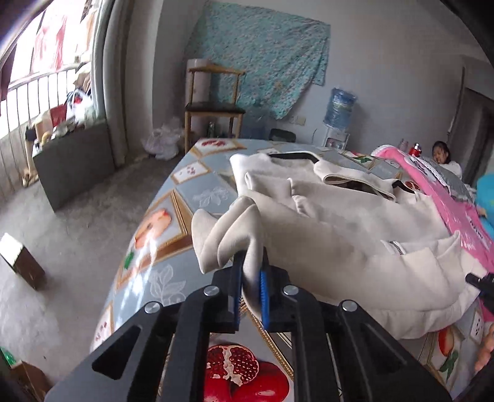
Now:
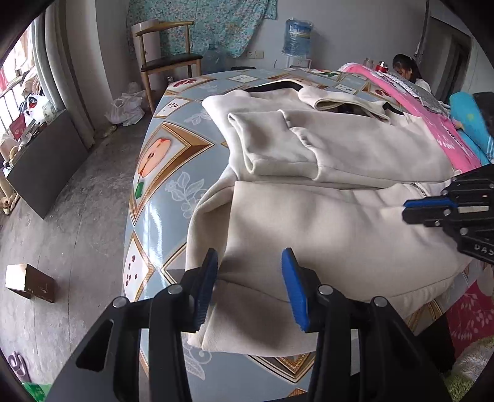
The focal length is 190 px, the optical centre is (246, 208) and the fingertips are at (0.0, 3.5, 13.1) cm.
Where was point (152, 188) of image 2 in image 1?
[138, 267]
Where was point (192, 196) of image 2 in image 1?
[168, 298]
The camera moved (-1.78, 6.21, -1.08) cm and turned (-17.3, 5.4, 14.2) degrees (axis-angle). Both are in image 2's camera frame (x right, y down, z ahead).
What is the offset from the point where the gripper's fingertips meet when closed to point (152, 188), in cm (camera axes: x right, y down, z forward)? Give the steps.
Match in image 1: (138, 267)
Lens distortion: too large to triangulate
Depth by eye ≈ 18.9 cm
Right of the camera ≈ -10.4 cm
Down from the camera ≈ -2.1 cm
Offset = (right, down, depth) − fingertips = (-10.4, -2.1, 18.9) − (0.0, 3.5, 13.1) = (-10.4, -5.6, 5.8) cm
Would the fingertips close on that exact spot? no
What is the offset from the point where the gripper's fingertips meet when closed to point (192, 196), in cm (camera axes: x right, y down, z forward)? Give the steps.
Match in image 1: (168, 298)
Lens distortion: too large to triangulate
Depth by eye ≈ 17.1 cm
Right of the camera ≈ -5.0 cm
Down from the camera ≈ -1.0 cm
Offset = (right, down, depth) − fingertips = (-5.0, -1.0, 17.1) − (0.0, 3.5, 13.1) = (-5.0, -4.5, 4.0) cm
Would the fingertips close on that exact spot? no
